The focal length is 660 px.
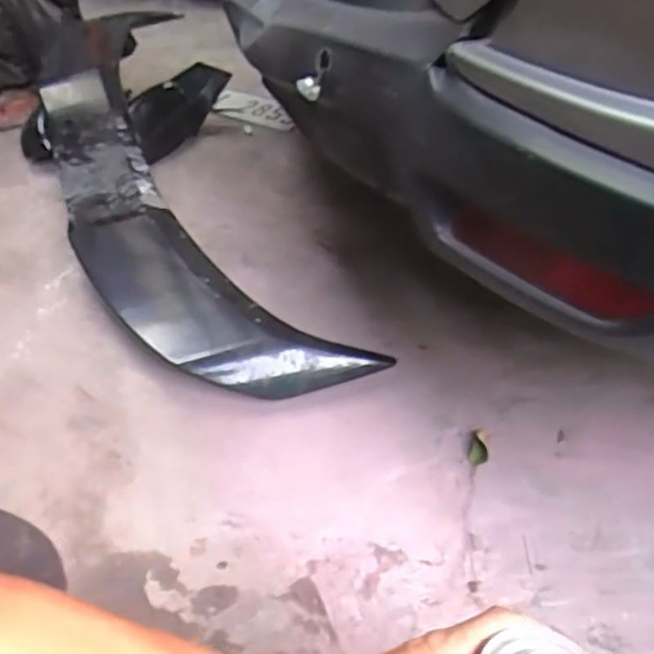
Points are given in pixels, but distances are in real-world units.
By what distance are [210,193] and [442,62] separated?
0.912 metres

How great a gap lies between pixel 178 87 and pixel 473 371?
3.148 ft

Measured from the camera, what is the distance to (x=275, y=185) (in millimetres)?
1446

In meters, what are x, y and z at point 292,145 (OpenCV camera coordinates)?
(-0.080, -0.423, 1.540)

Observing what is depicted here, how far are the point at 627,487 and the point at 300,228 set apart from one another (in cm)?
77.1

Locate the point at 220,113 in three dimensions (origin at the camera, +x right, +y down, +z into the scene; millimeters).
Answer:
(-251, -506, 1568)

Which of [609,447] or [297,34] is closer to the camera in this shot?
[297,34]

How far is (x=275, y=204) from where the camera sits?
138.4 cm

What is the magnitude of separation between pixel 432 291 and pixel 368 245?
0.195 metres

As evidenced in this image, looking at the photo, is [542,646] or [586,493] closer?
[542,646]

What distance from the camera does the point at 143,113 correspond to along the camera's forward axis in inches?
57.99

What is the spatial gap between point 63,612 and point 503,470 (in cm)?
62.4

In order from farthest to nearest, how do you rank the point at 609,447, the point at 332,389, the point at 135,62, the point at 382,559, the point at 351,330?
the point at 135,62 > the point at 351,330 > the point at 332,389 > the point at 609,447 > the point at 382,559

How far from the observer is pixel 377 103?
61.0cm

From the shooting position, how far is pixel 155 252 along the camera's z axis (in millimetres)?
992

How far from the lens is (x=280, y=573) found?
744 mm

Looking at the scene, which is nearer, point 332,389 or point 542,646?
point 542,646

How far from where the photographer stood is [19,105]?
1.623 metres

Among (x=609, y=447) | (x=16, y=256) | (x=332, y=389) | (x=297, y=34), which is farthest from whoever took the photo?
(x=16, y=256)

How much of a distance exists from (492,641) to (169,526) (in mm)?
471

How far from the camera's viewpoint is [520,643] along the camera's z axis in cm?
40.7

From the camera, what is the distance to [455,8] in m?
0.553

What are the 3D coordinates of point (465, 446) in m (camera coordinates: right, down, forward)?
(0.182, 0.157, 0.870)
